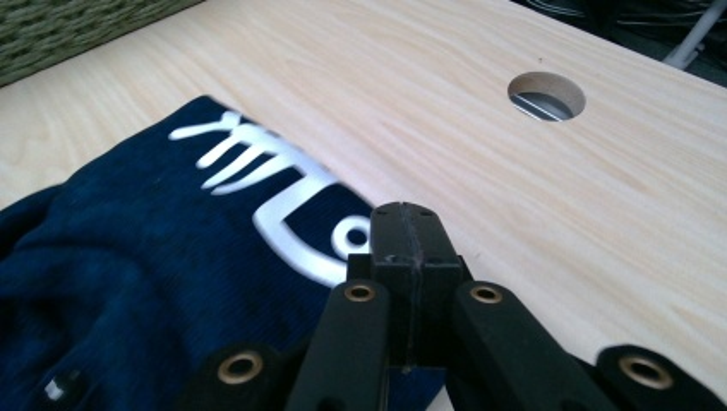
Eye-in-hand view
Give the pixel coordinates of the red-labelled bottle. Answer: I'd need a view that shows the red-labelled bottle, and this one doesn't.
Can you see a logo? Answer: Yes.
